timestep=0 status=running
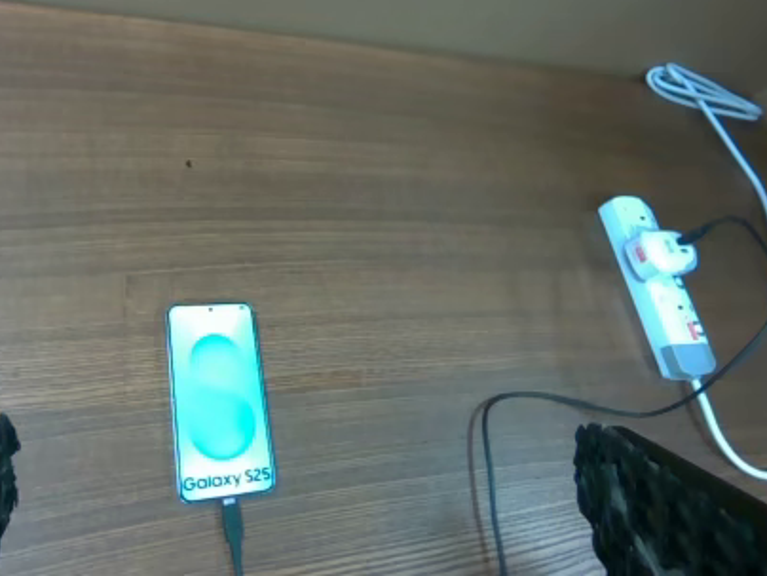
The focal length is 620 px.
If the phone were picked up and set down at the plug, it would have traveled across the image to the right.
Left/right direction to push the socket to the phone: left.
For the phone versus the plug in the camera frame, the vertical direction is down.
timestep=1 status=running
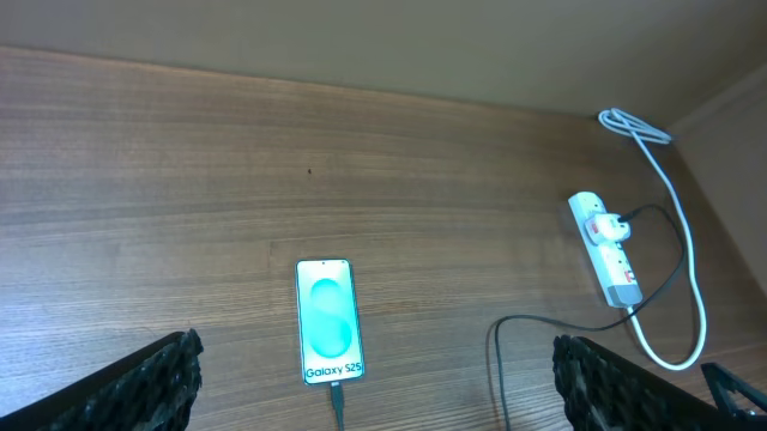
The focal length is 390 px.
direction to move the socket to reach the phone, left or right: left
